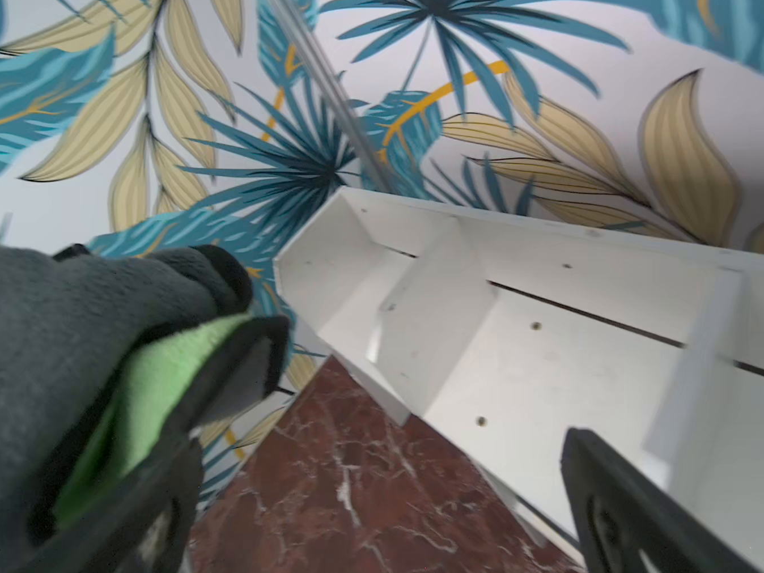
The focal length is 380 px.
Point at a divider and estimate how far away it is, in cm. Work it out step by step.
Location: (435, 308)
Edge pixels: (388, 382), (472, 249)
Apparent size = sqrt((472 - 388)^2 + (382 - 249)^2) = 157 px
True size ≈ 13.4 cm
Depth = focal length * true size / apparent size = 380 * 13.4 / 157 = 32.4 cm
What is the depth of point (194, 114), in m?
0.638
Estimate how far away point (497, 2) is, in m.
0.445
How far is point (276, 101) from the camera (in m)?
0.721
